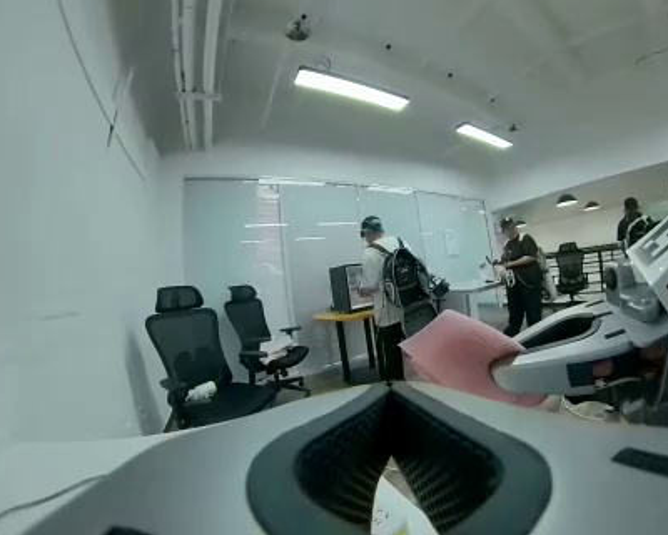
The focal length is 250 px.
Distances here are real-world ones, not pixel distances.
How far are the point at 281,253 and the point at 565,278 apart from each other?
4649 mm

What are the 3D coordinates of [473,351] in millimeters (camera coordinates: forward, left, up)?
(178, -111, -70)

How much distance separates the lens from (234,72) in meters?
2.501

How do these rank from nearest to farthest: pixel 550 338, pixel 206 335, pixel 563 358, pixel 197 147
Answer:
pixel 563 358, pixel 550 338, pixel 206 335, pixel 197 147

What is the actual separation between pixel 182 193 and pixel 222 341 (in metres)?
1.683

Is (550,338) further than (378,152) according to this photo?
No

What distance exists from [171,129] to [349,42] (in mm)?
2272

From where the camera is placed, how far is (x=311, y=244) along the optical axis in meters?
3.202

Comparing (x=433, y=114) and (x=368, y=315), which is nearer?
(x=368, y=315)

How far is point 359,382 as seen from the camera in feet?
8.368

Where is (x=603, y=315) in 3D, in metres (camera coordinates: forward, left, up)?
(0.122, -0.200, -0.038)

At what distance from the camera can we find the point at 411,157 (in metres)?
4.000

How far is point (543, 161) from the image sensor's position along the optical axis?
3.676m

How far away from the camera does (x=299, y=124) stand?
322.7cm

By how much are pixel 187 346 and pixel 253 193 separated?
1933 mm

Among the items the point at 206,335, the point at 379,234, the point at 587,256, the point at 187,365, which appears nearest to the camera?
the point at 187,365

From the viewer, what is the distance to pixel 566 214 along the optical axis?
160.91 inches

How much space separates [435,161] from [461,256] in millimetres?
1886

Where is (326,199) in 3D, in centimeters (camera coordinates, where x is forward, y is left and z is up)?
(333.1, 11.3, 90.5)

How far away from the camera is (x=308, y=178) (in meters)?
3.247

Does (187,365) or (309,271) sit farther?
(309,271)

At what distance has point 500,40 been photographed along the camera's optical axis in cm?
207.6

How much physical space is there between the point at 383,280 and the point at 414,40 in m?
2.945
